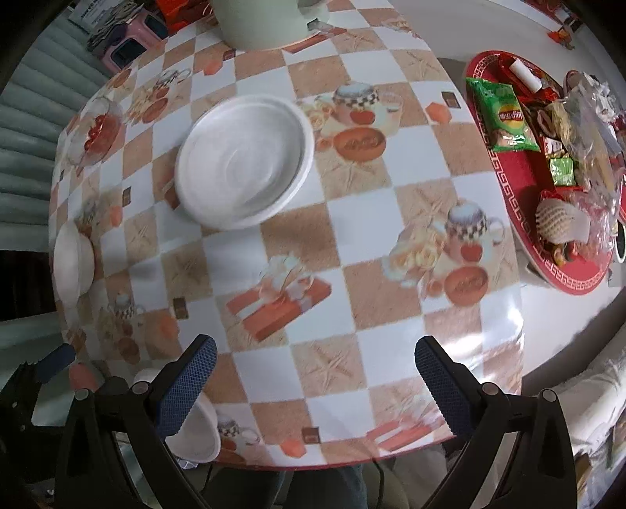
Work out how far the surface at 503,278 is from the camera's viewpoint. Answer: The depth is 220mm.
Depth reading at the surface at 458,154? Answer: Maybe 221mm.
How far does the surface at 160,395 lie from the point of view of this shot? Answer: Close to 60mm.
